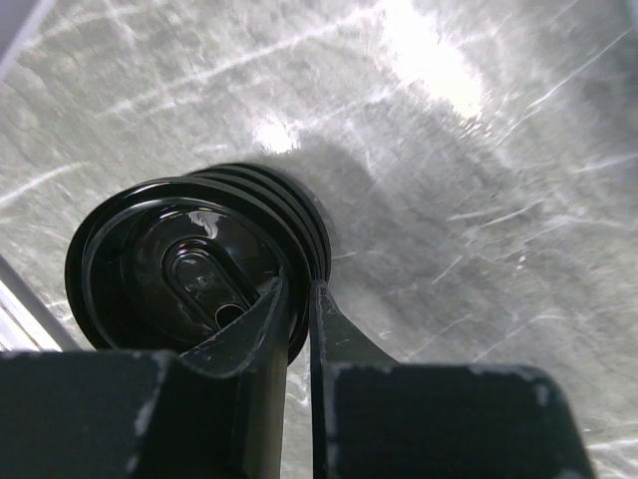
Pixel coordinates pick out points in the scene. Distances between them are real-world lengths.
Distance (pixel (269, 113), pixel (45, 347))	238 mm
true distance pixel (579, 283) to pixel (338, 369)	192 mm
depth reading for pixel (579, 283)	182 mm
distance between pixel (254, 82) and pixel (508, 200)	133 mm
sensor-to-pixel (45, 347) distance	278 mm
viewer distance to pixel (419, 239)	194 mm
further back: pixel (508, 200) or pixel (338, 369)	Pixel (508, 200)
